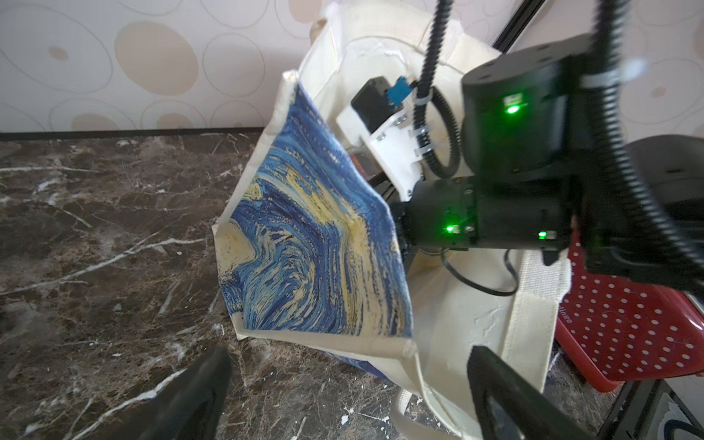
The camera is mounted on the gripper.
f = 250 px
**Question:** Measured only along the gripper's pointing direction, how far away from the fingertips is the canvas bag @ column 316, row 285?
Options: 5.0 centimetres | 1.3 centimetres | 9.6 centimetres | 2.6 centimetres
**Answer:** 9.6 centimetres

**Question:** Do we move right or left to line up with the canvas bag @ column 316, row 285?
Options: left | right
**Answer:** left

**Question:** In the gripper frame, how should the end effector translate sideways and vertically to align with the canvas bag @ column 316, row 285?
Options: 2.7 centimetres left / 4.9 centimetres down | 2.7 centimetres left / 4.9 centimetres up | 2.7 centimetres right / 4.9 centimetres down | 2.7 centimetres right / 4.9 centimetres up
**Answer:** 2.7 centimetres left / 4.9 centimetres down

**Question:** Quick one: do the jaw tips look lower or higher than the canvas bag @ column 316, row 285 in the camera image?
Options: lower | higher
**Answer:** lower

